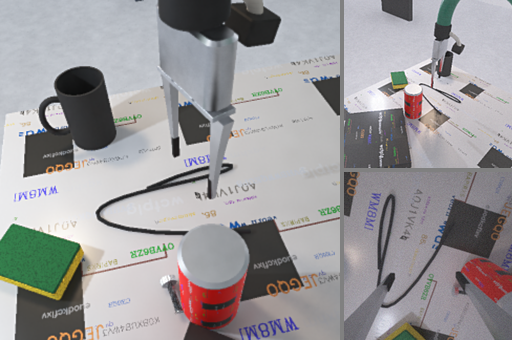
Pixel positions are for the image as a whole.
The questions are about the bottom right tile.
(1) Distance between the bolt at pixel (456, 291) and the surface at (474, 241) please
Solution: about 9.6 centimetres
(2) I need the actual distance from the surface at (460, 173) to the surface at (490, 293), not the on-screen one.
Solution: about 18.5 centimetres
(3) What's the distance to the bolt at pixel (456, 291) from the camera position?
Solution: about 25.9 centimetres
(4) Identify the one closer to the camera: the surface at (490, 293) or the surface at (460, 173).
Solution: the surface at (490, 293)
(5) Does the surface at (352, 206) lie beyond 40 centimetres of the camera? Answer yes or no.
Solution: no
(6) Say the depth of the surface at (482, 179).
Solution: about 22.9 centimetres
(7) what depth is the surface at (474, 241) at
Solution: about 25.5 centimetres
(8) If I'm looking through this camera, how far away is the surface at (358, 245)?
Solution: about 24.3 centimetres
